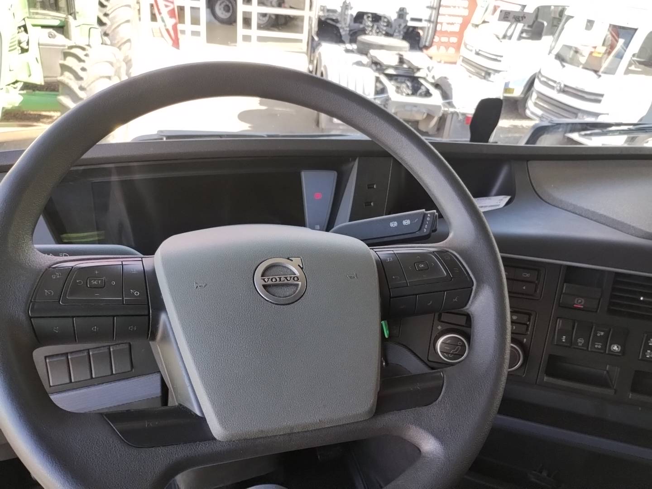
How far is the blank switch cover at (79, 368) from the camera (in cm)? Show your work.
Opposite edges: (77, 351), (81, 381)
True size ≈ 3.5 cm
Size in the image = √((81 - 77)² + (381 - 351)²) = 30 px
Focal length ≈ 530 px
Depth = focal length × true size / size in the image = 530 × 3.5 / 30 = 61.8 cm
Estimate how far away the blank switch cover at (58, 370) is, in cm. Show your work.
Opposite edges: (56, 354), (60, 385)
True size ≈ 3.6 cm
Size in the image = √((60 - 56)² + (385 - 354)²) = 31 px
Depth = focal length × true size / size in the image = 530 × 3.6 / 31 = 61.5 cm
